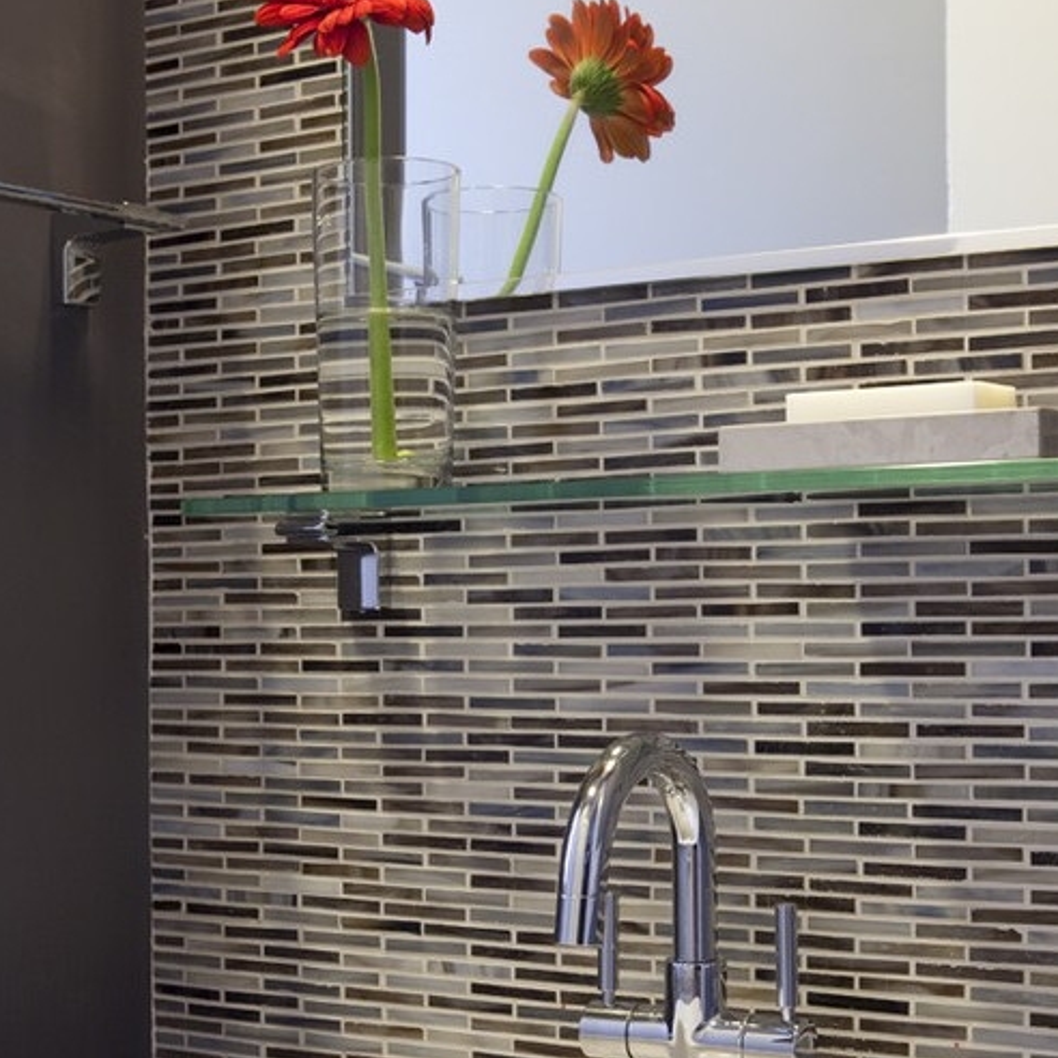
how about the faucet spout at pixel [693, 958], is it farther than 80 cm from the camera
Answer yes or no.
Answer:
Yes.
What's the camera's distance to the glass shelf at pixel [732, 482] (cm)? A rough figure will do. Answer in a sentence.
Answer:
The glass shelf at pixel [732, 482] sits 156 cm from the camera.
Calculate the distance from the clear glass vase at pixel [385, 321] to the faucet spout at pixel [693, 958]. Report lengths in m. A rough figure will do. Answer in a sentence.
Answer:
Measured in 3D, the distance from the clear glass vase at pixel [385, 321] to the faucet spout at pixel [693, 958] is 0.40 m.
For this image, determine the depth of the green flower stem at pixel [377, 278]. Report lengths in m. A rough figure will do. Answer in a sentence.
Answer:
The camera sees the green flower stem at pixel [377, 278] at a depth of 1.74 m.
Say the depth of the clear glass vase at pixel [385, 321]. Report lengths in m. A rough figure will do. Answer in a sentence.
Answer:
The distance from the camera to the clear glass vase at pixel [385, 321] is 1.73 m.
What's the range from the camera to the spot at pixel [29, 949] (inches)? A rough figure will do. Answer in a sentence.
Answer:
The spot at pixel [29, 949] appears at a camera distance of 73 in.
